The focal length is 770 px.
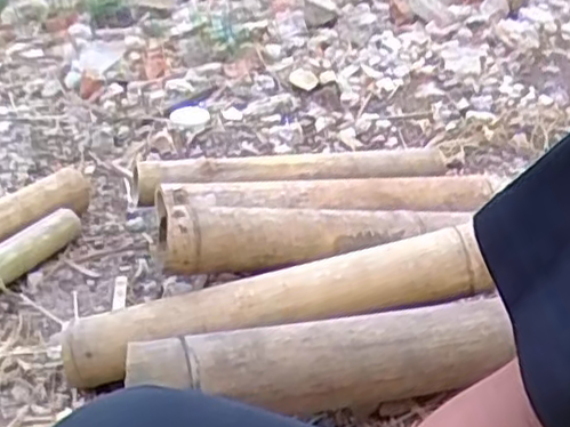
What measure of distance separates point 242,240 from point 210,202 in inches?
3.17

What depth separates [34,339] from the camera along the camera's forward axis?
1.045 metres

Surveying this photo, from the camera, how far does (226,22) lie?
1.949 meters

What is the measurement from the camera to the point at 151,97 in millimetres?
1611

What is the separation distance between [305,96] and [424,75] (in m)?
0.280

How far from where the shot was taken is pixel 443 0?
2002mm

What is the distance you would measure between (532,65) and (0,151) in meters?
1.119

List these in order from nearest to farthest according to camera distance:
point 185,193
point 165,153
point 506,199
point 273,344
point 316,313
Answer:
1. point 506,199
2. point 273,344
3. point 316,313
4. point 185,193
5. point 165,153

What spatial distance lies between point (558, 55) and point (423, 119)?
40.5 cm

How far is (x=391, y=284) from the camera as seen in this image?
0.909 meters

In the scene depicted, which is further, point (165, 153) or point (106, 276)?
point (165, 153)

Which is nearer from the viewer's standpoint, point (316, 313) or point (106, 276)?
point (316, 313)

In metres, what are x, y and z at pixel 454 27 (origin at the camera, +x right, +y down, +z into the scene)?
(0.408, -0.448, 1.853)

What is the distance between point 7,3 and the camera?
2.202m

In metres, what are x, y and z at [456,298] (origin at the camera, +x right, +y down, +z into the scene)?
(0.203, 0.101, 0.911)

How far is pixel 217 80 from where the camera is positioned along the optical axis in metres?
1.681

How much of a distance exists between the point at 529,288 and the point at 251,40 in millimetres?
1568

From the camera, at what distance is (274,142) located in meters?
1.441

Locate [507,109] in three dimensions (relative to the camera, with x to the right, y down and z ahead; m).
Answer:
(0.442, -0.208, 1.524)

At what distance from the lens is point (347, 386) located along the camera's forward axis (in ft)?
2.685

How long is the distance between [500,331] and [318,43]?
1097mm

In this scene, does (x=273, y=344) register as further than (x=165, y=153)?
No

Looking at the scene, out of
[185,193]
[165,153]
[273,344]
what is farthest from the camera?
[165,153]
